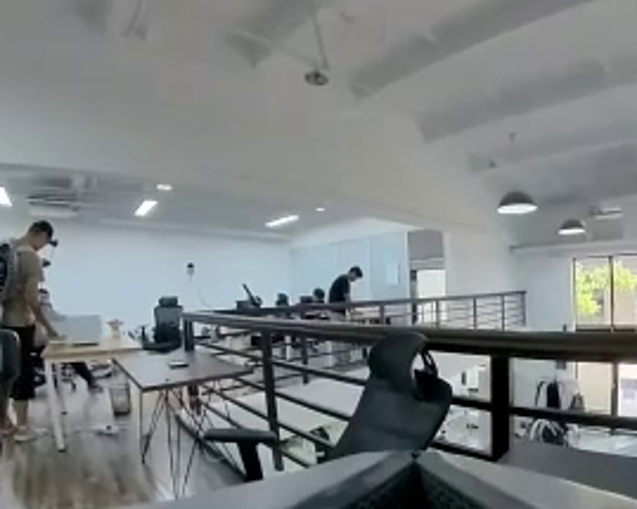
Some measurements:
Which has more distance from the camera: point [119, 477] or point [119, 235]?
Answer: That's point [119, 235].
What depth would a depth sensor at the camera report for point [192, 13] in feet?
Answer: It's 10 feet away.
Tell me if point [609, 254] is farther away than point [264, 29]. (yes/no)
Answer: Yes.
camera distance: point [226, 46] less than point [462, 181]? (yes/no)
Answer: Yes.
how far is it point [119, 235] to point [226, 46]
In feet, please.
Answer: I'd say 14 feet.
